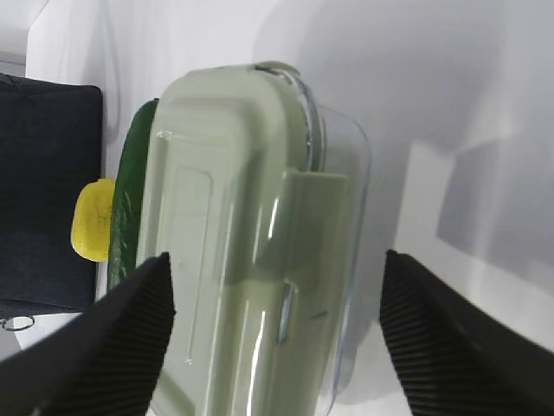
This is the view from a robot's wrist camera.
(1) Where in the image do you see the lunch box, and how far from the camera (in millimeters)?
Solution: (252, 225), 132 millimetres
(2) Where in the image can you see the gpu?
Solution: No gpu visible
